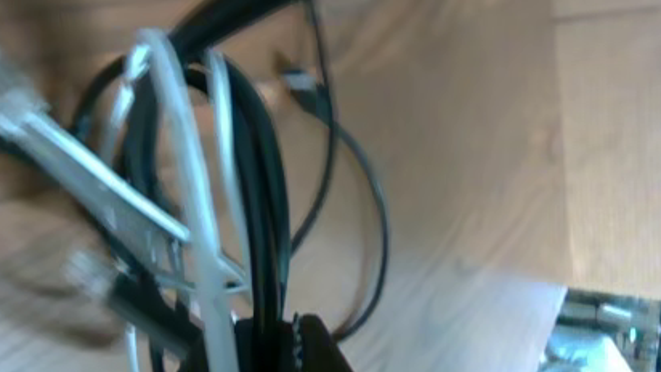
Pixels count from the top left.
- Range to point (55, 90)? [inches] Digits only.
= 6.1
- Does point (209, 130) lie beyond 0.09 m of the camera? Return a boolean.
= true
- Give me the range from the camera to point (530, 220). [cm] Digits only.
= 63.9
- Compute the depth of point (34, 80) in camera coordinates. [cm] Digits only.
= 14.8
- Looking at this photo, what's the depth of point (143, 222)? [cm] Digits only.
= 16.0
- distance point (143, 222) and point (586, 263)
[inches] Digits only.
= 31.9
